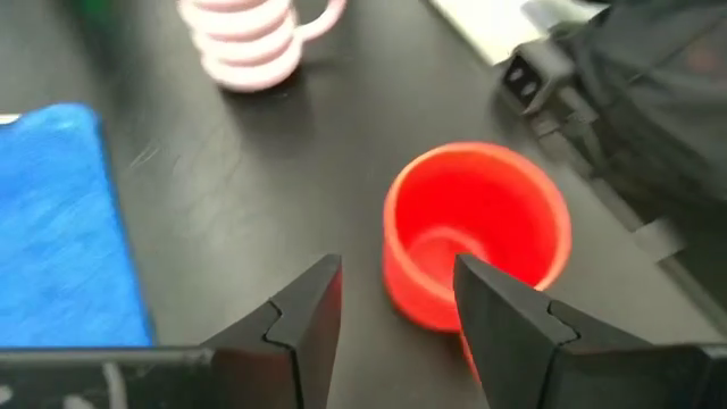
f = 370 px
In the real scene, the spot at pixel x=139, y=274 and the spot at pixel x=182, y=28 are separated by 11 inches, point to point.
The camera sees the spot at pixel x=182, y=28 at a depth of 15 inches.
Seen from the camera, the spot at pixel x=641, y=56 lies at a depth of 22 inches.
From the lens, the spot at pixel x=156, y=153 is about 12 inches away.
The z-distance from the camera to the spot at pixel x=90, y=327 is 9 inches.
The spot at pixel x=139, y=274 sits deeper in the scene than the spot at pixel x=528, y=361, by 7 inches.
